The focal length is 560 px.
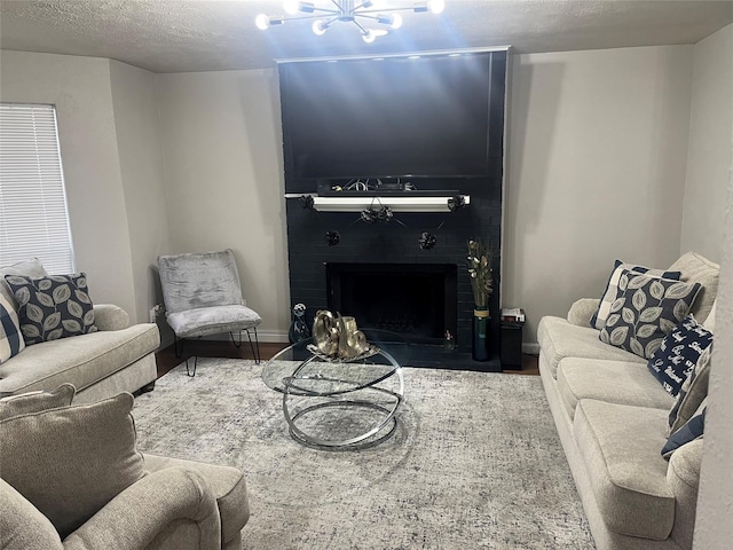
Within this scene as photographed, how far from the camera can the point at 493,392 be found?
386 centimetres

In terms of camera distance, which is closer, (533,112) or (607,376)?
(607,376)

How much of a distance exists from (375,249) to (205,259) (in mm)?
1458

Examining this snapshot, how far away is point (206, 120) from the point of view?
491 centimetres

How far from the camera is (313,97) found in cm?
441

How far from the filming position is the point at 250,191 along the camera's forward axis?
195 inches

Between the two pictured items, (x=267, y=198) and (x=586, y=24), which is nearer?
(x=586, y=24)

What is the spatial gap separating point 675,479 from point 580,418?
2.16 feet

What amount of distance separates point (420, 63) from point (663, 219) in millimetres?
2192

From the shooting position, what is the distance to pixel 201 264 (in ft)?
15.7

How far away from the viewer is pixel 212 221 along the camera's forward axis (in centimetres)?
507

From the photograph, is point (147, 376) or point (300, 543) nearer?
point (300, 543)

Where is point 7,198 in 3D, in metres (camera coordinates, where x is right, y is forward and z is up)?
(-2.67, 4.19, 0.57)

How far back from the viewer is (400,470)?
9.39 ft

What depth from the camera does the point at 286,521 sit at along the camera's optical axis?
246 centimetres

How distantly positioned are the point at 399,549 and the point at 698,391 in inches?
50.6

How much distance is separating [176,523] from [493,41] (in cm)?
356

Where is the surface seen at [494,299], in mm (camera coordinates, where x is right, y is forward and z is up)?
(1002, 4422, -193)

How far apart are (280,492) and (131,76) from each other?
11.6 feet

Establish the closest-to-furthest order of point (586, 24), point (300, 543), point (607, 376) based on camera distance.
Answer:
point (300, 543) < point (607, 376) < point (586, 24)

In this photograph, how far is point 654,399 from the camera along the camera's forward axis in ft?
8.38

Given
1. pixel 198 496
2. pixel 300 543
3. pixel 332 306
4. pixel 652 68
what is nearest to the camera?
pixel 198 496

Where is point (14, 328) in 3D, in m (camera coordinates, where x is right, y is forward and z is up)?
(-2.13, 3.40, -0.32)
